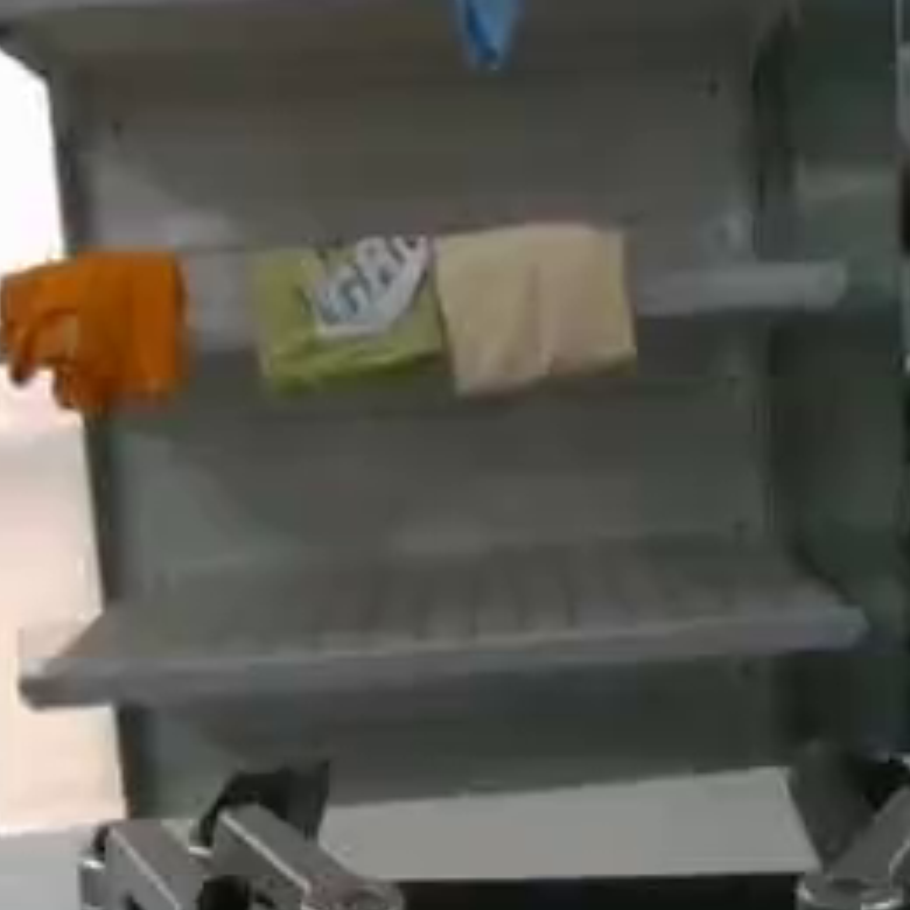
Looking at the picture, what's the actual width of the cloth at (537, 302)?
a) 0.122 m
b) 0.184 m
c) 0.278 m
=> b) 0.184 m
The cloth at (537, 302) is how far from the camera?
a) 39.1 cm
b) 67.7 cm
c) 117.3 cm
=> c) 117.3 cm
